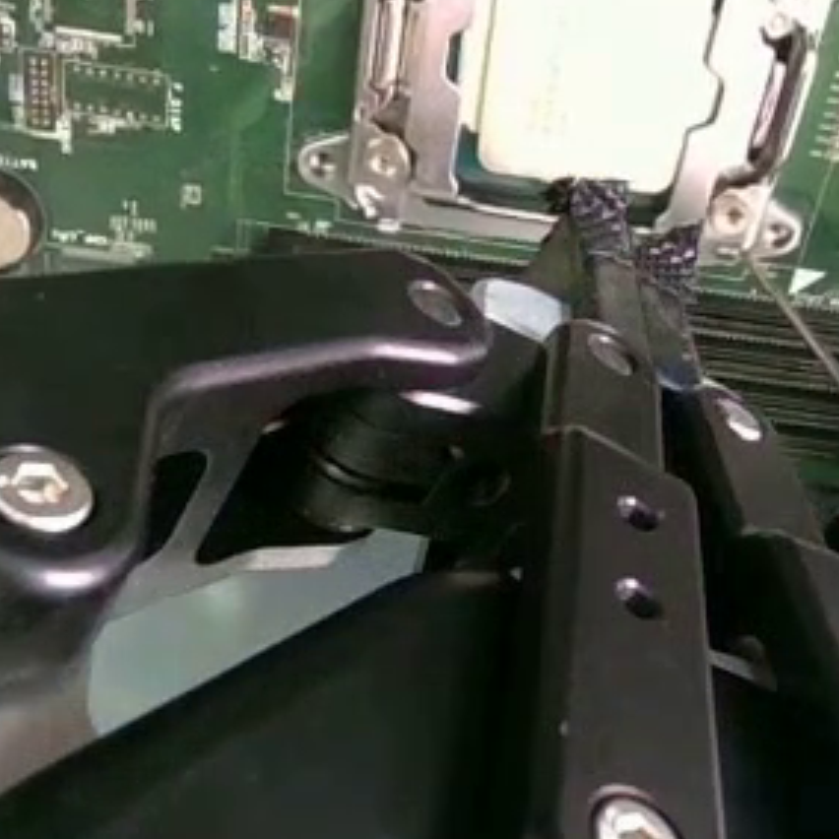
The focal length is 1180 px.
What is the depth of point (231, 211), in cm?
23.8
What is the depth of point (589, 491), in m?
0.092
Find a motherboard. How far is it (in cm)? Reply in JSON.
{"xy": [107, 7], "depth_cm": 21.6}
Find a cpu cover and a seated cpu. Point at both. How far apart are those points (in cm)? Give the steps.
Cpu cover: at (406, 39), depth ≈ 21.4 cm
Seated cpu: at (592, 66), depth ≈ 21.4 cm
Offset in the image plane ≈ 3.4 cm
Depth offset = 21.4 − 21.4 = 0.0 cm
Distance = √(offset in the image plane² + depth offset²) = √(3.4² + 0.0²) = 3.4 cm
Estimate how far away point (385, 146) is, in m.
0.224
